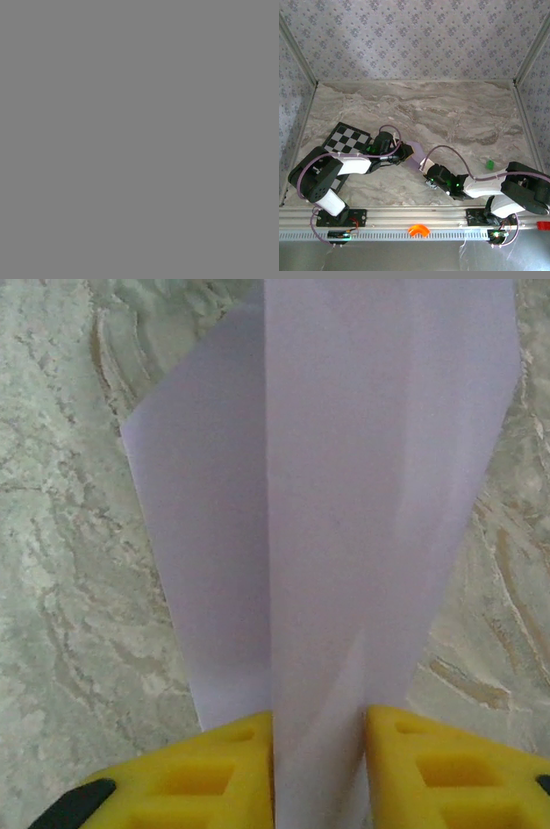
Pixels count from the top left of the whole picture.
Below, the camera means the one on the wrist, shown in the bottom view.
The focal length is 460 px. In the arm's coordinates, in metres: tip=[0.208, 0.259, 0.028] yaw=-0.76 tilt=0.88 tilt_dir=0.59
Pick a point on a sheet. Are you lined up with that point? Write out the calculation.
Sheet: at (378, 512)
Going straight down, the gripper lands at: (322, 731)
Error right in the picture ≈ 0.017 m
Error up in the picture ≈ 0.056 m
Picture right, in the arm's axes = (cos(yaw), sin(yaw)) = (cos(-0.76), sin(-0.76)) = (0.725, -0.689)
Picture up, in the arm's axes = (-sin(yaw), cos(yaw)) = (0.689, 0.725)
Move = error right * picture right + error up * picture up = 0.017 * (0.725, -0.689) + 0.056 * (0.689, 0.725) = (0.051, 0.029) m
New position = tip + move = (0.208, 0.259) + (0.051, 0.029) = (0.259, 0.288) m
Distance to move = sqrt(0.051^2 + 0.029^2) = 0.059 m
Lined up (within 0.02 m)? 0.059 >= 0.02, so no
